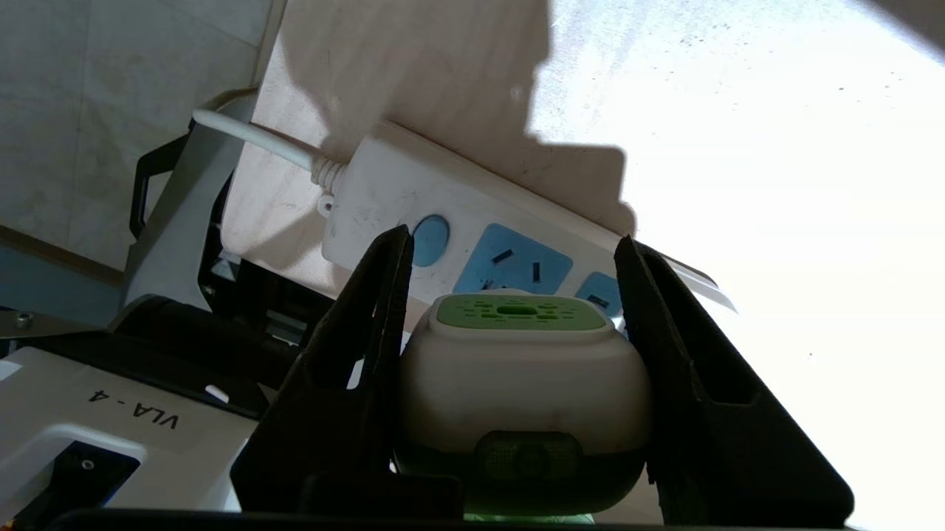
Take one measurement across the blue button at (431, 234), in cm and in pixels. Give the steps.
Actual size ≈ 2.1 cm
Endpoints: (431, 215), (432, 264)
Size in the image = sqrt((432 - 431)^2 + (264 - 215)^2) = 49 px
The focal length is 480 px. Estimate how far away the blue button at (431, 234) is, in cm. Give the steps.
Depth = focal length * actual size / size in the image = 480 * 2.1 / 49 = 20.6 cm
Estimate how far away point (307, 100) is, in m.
0.204
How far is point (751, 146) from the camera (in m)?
0.199
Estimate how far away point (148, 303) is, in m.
0.425
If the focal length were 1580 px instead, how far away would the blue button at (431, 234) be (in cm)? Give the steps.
Depth = focal length * actual size / size in the image = 1580 * 2.1 / 49 = 67.7 cm
